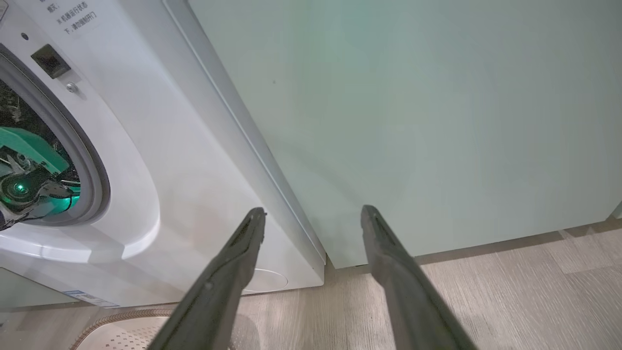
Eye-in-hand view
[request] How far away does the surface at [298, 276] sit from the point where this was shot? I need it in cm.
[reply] 42.4 cm
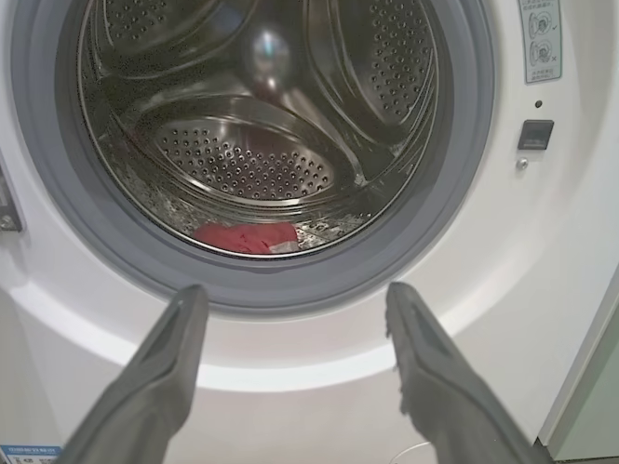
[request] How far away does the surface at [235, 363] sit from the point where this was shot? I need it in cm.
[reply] 44.9 cm
